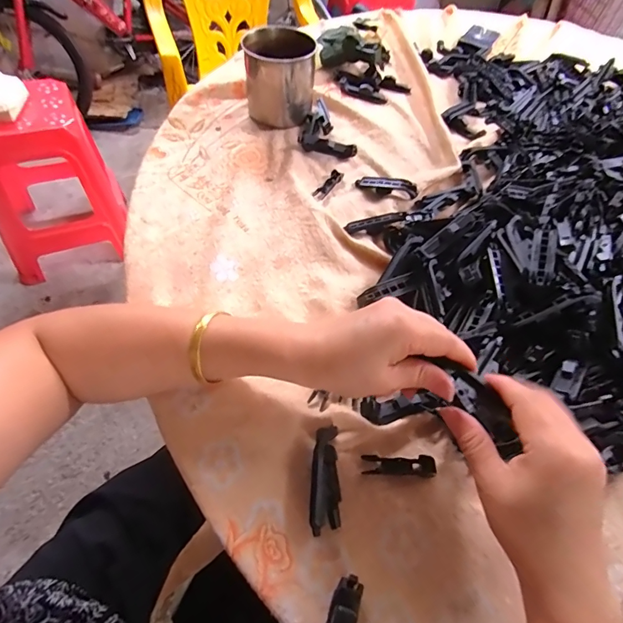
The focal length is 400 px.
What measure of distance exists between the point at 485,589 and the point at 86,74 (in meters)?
2.066

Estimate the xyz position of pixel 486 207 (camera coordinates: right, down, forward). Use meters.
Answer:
(0.180, -0.107, 0.411)

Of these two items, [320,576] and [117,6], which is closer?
[320,576]

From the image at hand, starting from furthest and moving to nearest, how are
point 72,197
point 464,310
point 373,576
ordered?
point 72,197 → point 464,310 → point 373,576

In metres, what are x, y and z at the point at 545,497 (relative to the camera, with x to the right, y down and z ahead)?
(0.130, 0.103, 0.222)

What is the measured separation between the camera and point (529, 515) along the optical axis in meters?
0.224

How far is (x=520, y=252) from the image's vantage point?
0.371 metres

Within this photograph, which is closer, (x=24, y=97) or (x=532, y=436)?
(x=532, y=436)

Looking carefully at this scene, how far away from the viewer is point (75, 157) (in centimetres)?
109.2

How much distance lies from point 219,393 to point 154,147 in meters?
0.345

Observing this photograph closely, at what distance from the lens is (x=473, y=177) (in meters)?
0.501

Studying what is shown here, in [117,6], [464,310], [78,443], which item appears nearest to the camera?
[464,310]

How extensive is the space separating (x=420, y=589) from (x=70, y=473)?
0.990m

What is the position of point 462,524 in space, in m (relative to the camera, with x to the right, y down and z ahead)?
(0.110, 0.156, 0.292)

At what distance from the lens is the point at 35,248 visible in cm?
120.3

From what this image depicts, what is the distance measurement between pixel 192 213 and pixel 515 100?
0.508m

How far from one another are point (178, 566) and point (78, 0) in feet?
6.687

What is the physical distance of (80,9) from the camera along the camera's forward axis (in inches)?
63.33

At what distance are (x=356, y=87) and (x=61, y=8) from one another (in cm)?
167.7

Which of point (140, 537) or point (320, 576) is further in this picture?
point (140, 537)

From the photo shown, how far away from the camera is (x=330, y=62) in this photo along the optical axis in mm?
631

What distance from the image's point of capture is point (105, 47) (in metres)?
1.787

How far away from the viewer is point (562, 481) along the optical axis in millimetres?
219
